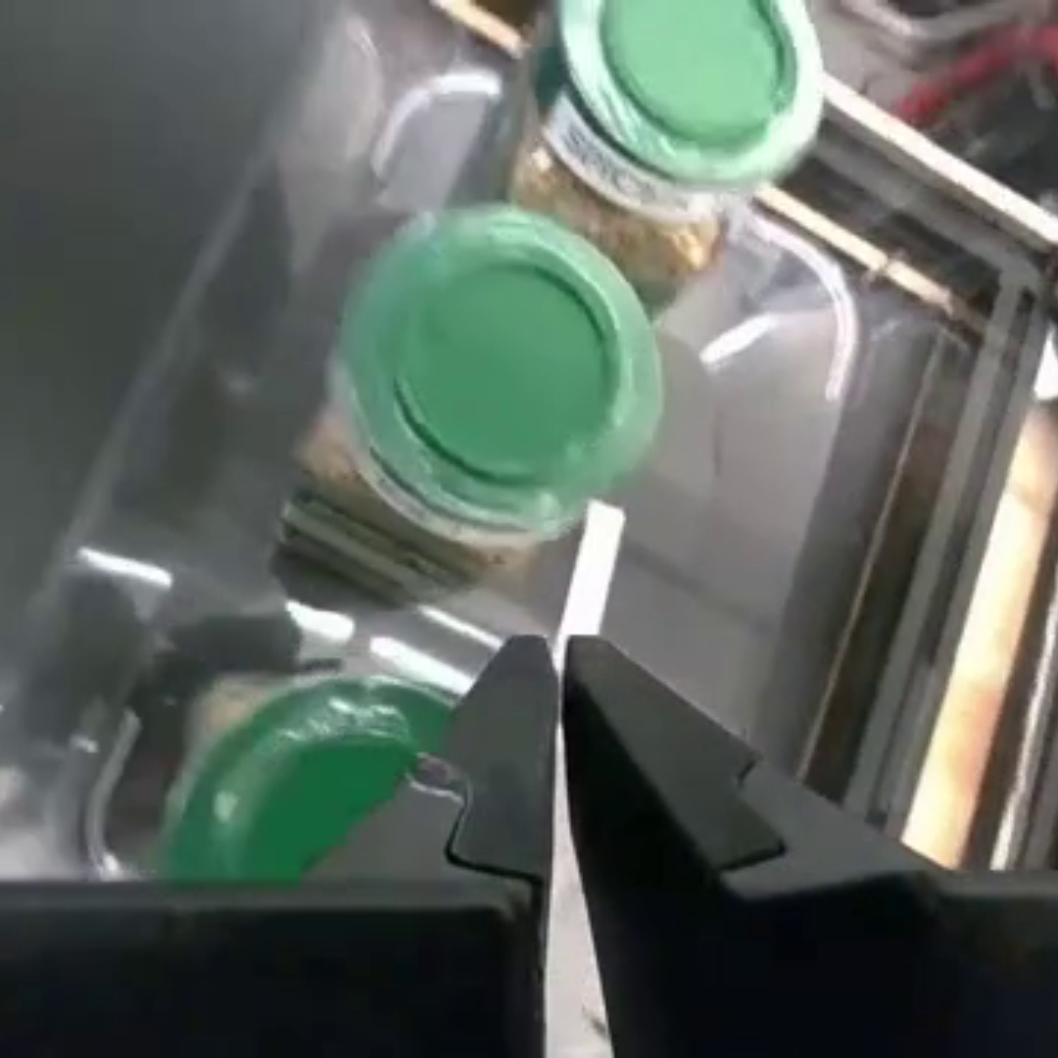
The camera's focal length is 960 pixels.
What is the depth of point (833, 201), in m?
0.282
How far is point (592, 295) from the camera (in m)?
0.138
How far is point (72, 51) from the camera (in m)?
0.236
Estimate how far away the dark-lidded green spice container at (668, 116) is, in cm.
15.5
